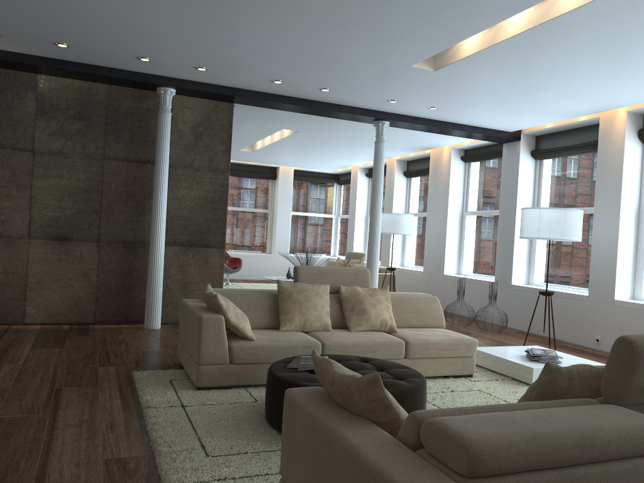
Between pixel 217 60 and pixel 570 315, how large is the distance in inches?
219

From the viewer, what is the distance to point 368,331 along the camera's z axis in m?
5.07

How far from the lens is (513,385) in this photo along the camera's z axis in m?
4.94

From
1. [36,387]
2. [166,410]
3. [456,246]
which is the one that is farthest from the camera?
[456,246]

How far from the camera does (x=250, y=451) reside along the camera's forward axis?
10.1 feet

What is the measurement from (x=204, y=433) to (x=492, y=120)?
612cm

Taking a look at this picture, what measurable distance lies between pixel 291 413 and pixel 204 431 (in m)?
1.34

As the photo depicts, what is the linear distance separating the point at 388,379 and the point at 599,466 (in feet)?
6.05

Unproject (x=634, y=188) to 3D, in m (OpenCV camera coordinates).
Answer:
(3.90, -0.66, 6.96)

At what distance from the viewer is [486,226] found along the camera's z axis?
9.72m

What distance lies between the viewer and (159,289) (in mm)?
6717

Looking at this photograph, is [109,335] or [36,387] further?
[109,335]

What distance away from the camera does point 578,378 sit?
2113 millimetres

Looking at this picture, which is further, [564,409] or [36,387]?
[36,387]

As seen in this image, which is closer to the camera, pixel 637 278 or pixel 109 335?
pixel 109 335

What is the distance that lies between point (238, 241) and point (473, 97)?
29.8ft

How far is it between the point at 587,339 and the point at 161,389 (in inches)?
220

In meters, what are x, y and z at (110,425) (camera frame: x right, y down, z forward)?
(-1.29, 1.12, 3.41)

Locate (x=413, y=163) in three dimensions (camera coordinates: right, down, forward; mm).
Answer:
(1965, -1681, 11974)

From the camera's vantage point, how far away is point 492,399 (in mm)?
4436

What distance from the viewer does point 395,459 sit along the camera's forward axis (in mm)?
1643

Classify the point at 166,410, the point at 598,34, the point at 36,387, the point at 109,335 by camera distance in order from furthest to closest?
the point at 109,335 > the point at 598,34 > the point at 36,387 > the point at 166,410

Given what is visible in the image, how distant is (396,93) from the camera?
263 inches
